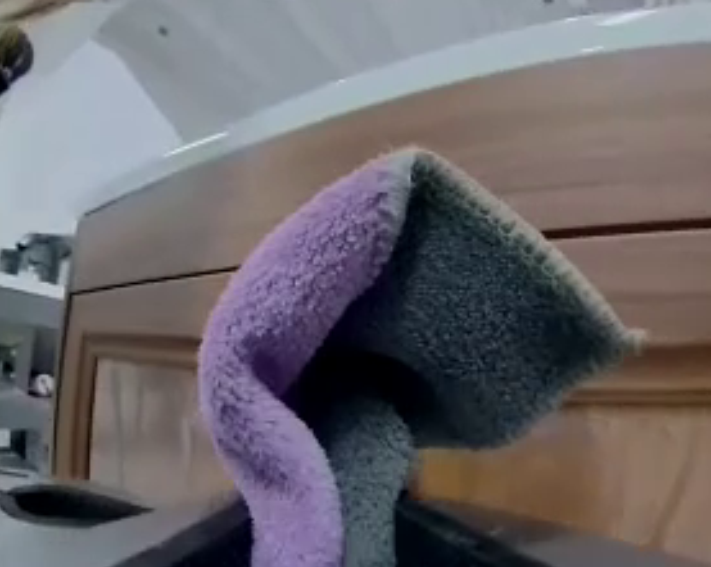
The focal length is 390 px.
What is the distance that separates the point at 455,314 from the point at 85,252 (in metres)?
0.32

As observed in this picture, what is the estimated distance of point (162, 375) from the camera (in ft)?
0.69

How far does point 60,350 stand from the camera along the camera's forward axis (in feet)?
0.92

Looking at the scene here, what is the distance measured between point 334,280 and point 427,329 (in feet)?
0.09

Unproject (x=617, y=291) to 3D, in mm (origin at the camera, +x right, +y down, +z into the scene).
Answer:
(80, 2, 106)

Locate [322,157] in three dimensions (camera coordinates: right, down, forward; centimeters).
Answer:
(-1.5, -5.8, 17.3)

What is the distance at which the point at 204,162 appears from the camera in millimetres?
221

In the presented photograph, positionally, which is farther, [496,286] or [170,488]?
[170,488]

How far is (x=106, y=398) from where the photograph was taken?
0.790ft

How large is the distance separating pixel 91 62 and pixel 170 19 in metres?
2.28

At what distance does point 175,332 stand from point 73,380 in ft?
0.48

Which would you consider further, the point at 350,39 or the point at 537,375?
the point at 350,39

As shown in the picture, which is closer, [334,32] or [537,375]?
[537,375]

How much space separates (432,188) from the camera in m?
0.08

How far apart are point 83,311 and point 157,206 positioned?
0.388ft

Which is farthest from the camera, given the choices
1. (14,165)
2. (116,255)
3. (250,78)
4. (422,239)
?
(250,78)

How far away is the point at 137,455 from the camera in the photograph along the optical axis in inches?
8.32

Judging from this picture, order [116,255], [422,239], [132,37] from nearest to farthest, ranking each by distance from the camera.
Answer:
[422,239]
[116,255]
[132,37]

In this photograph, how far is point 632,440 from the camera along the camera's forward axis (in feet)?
0.32

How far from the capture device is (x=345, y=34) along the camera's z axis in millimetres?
5221

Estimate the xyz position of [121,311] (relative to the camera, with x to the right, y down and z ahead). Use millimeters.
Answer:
(-159, 18, 236)

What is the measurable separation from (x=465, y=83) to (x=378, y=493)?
15.1cm

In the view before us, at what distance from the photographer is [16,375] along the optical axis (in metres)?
1.07
